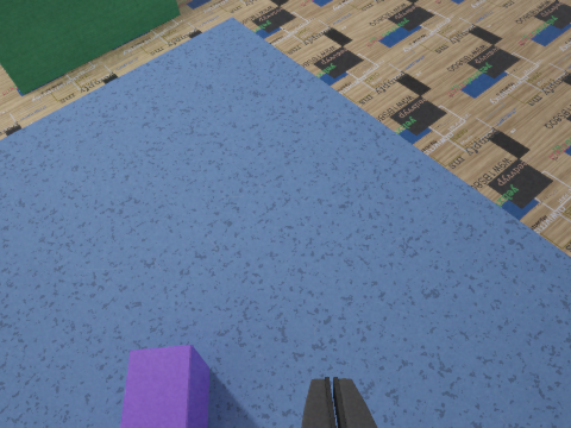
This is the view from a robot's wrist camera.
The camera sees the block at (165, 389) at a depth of 31 cm.
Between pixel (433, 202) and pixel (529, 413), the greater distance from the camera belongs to pixel (433, 202).
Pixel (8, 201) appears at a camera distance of 49 cm.
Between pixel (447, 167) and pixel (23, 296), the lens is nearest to pixel (23, 296).
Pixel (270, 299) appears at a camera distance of 40 cm.
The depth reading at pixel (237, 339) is 38 cm.
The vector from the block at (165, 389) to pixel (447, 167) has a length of 107 cm.
